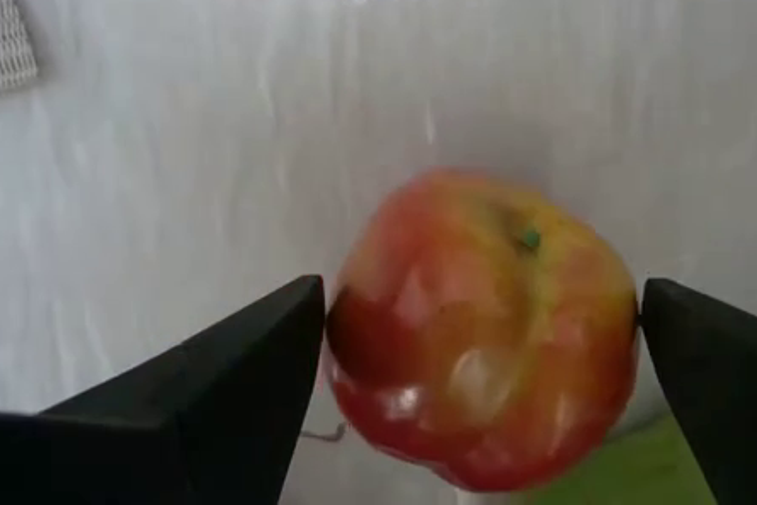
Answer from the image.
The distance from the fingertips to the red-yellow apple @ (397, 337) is 0.9 inches.
